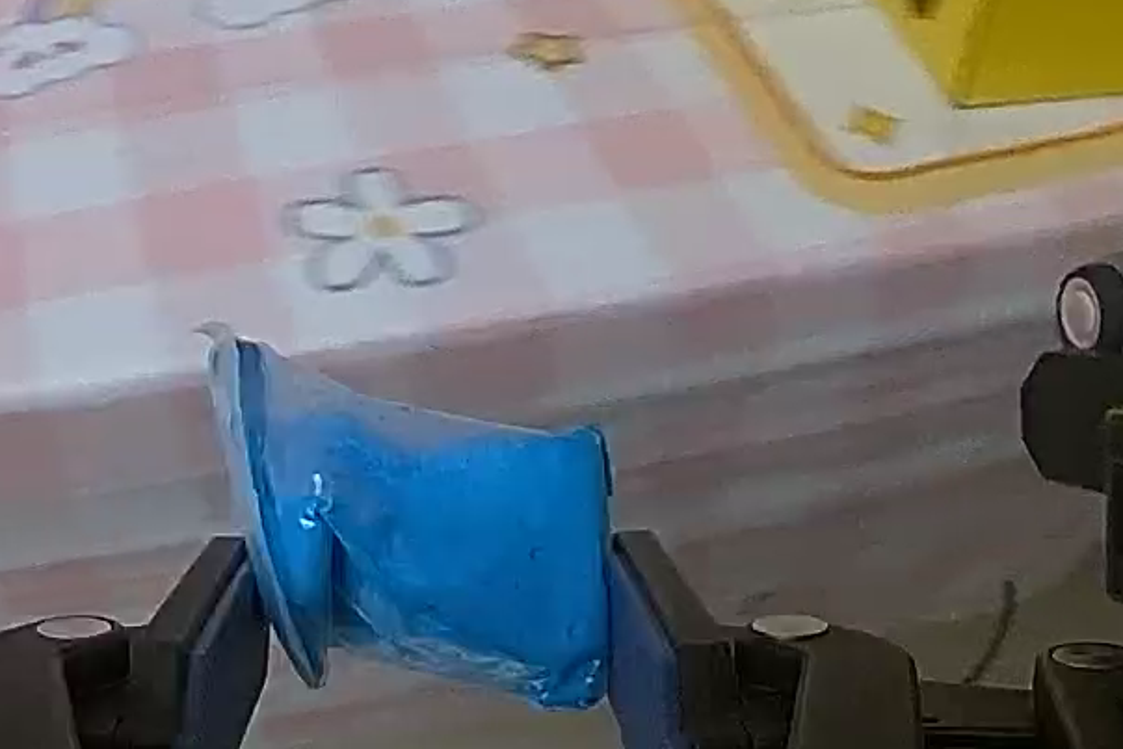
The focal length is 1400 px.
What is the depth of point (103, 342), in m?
0.280
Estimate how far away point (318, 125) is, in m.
0.331
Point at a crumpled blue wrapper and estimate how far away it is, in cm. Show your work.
Location: (432, 541)
Edge pixels: (233, 504), (610, 546)
Span in the image = √((610 − 233)² + (546 − 504)²) = 379 px
Real span ≈ 3.9 cm
Distance from the camera = focal length × real span ÷ span in the image = 1400 × 3.9 ÷ 379 = 14.4 cm
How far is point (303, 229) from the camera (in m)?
0.307
